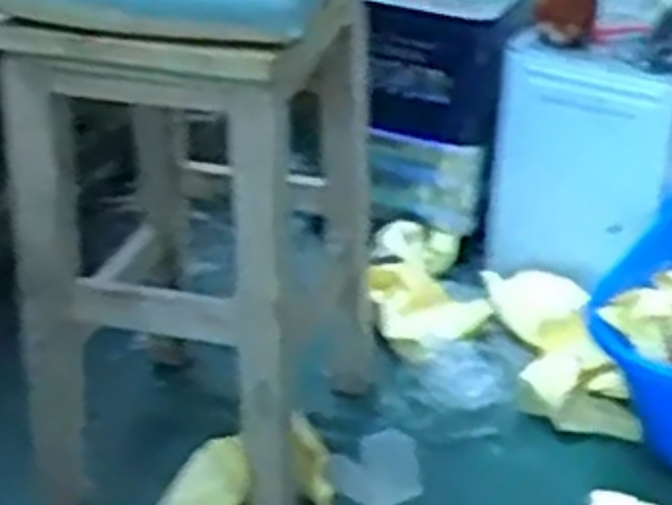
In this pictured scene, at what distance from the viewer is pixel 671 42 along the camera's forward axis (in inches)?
59.37

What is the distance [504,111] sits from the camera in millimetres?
1526

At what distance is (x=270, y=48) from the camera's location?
0.944 metres

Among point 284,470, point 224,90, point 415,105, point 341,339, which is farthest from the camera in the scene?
point 415,105

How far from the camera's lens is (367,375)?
145.4cm

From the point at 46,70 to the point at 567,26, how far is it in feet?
2.477

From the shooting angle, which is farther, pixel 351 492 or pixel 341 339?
pixel 341 339

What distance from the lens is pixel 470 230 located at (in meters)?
1.707

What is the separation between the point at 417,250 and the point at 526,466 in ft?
1.294

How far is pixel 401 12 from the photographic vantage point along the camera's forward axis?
1.627 m

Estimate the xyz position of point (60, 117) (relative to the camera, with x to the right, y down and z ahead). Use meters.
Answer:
(-0.229, -0.112, 1.051)

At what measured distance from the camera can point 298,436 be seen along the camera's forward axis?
1.243m

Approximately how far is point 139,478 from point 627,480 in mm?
509

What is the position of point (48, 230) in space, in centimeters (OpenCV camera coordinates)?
(-26.2, -2.0, 114.9)

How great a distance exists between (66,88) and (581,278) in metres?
0.845

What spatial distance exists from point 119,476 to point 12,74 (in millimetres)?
475

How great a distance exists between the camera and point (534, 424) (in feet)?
4.432

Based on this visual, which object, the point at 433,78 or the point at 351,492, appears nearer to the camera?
the point at 351,492

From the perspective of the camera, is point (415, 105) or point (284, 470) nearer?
point (284, 470)

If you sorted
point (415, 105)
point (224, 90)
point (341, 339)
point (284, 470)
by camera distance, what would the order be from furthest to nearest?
point (415, 105) → point (341, 339) → point (284, 470) → point (224, 90)

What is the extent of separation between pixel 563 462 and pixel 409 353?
0.735 ft

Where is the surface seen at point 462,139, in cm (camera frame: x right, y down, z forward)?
(16.2, -14.4, 159.9)

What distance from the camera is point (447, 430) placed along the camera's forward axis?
4.437 ft
